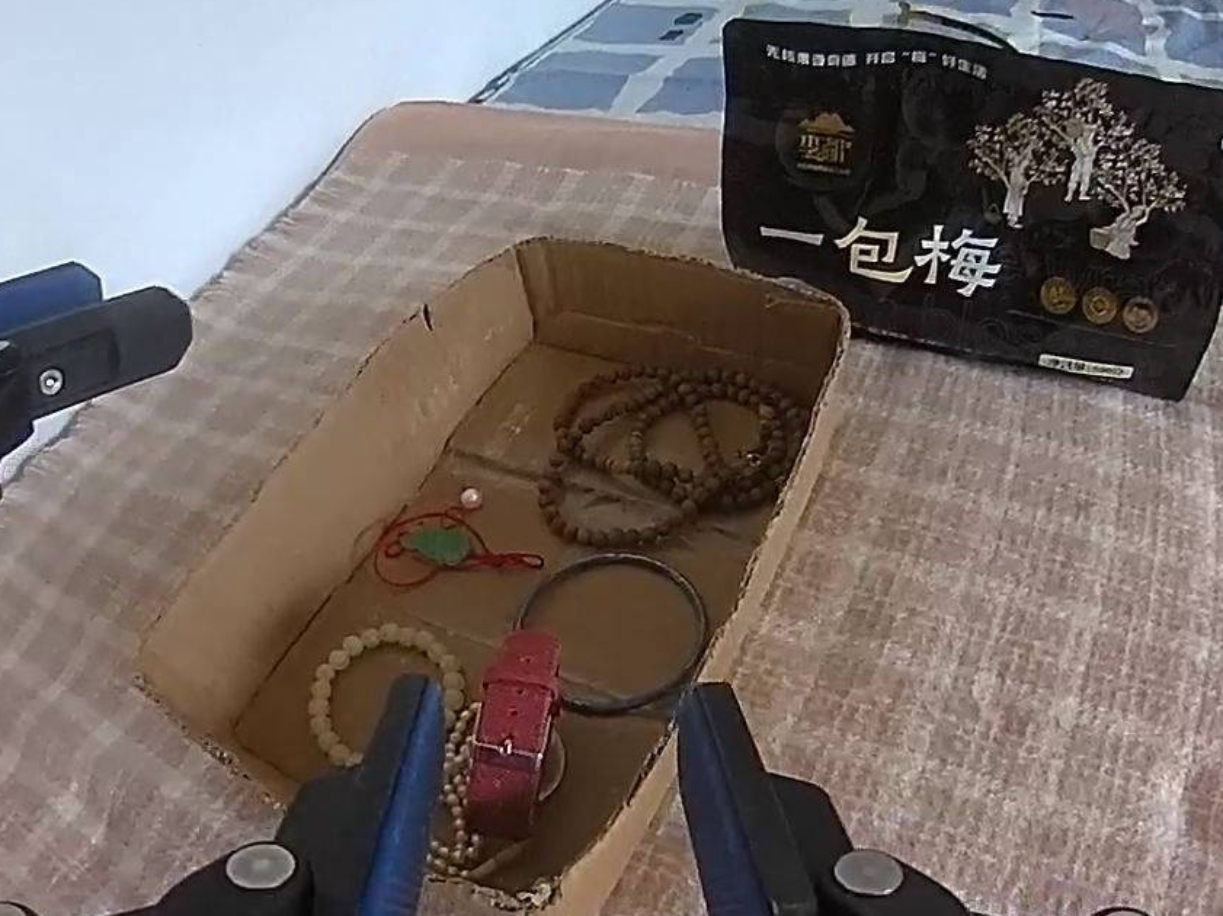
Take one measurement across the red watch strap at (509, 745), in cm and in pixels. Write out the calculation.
Actual span ≈ 6.3 cm
Endpoints: (494, 837), (530, 631)
Apparent span = sqrt((530 - 494)^2 + (837 - 631)^2) = 209 px
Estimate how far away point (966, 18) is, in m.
0.713
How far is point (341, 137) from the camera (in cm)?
64.8
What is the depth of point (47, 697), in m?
0.357
